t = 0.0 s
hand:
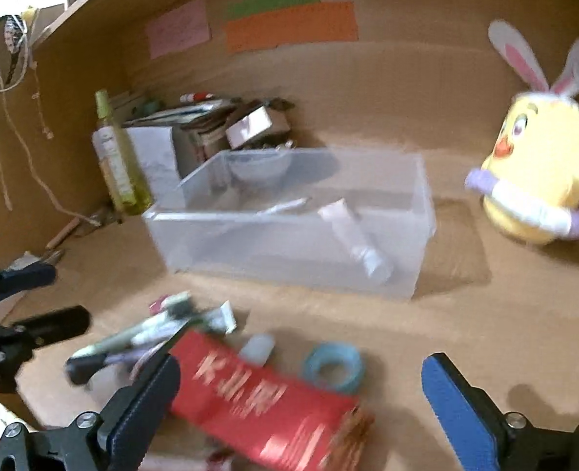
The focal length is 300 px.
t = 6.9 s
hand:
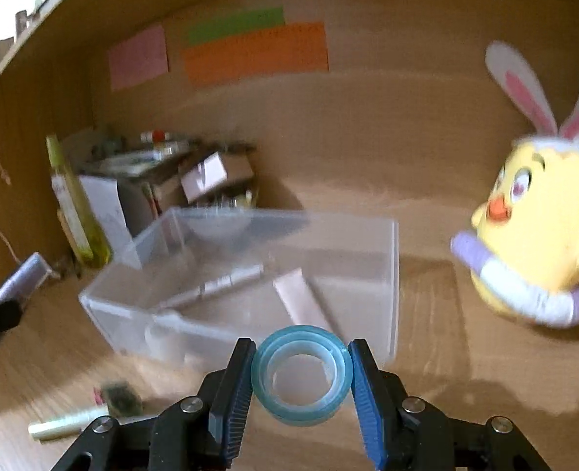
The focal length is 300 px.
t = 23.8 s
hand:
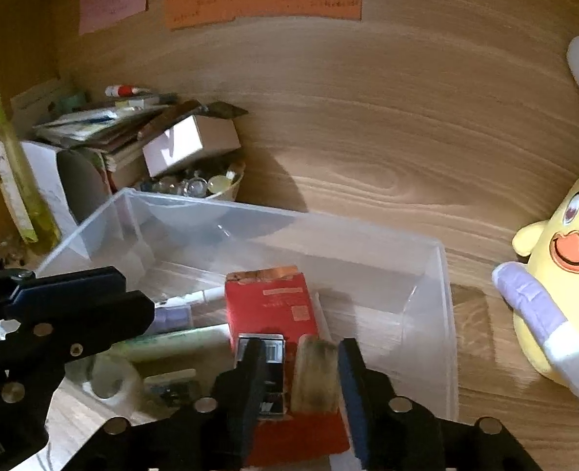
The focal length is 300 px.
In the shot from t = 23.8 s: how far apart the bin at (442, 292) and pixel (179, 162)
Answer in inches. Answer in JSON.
{"value_in": 9.5}
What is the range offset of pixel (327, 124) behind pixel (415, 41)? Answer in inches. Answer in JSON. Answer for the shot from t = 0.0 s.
{"value_in": 4.9}
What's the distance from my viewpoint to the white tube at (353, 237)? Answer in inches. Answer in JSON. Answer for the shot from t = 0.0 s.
{"value_in": 8.6}
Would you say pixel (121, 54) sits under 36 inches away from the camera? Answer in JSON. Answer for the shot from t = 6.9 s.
{"value": true}
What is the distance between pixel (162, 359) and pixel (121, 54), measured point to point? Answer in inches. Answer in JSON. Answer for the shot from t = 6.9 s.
{"value_in": 19.1}
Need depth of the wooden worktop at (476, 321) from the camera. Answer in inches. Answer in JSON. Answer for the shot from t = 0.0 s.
{"value_in": 8.2}
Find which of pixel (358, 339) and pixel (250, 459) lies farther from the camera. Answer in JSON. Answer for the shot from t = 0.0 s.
{"value": "pixel (358, 339)"}
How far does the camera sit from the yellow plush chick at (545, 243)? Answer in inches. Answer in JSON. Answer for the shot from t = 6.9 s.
{"value_in": 6.7}
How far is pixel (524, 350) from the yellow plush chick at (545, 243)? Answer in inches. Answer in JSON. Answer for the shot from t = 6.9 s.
{"value_in": 4.2}
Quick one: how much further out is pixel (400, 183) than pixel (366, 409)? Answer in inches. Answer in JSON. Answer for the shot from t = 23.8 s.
{"value_in": 8.0}
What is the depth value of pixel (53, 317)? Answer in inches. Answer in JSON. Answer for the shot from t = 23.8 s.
{"value_in": 2.9}
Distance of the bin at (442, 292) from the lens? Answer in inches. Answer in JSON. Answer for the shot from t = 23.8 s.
{"value_in": 5.8}
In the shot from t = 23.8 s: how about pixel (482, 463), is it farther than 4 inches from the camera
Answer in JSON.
{"value": false}
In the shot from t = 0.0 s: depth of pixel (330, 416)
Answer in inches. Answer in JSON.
{"value_in": 5.6}
